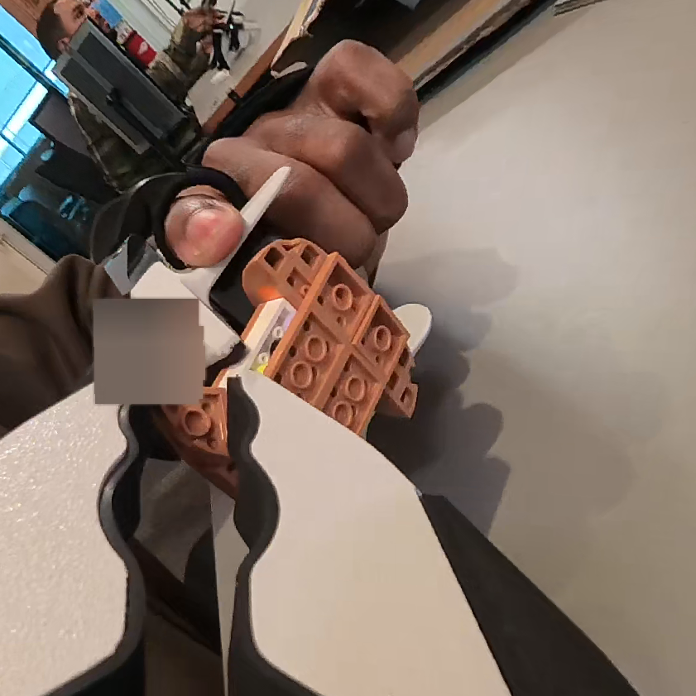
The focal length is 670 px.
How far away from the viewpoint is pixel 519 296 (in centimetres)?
30.4

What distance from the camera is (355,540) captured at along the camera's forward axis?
0.088 m

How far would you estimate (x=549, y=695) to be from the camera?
7.2 centimetres

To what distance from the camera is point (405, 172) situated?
0.459 metres

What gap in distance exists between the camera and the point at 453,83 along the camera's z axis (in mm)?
499

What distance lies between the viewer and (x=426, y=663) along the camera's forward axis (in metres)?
0.072

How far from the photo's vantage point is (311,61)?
0.597 metres

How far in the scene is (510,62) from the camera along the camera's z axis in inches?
17.99

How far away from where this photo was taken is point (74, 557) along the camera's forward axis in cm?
7.5
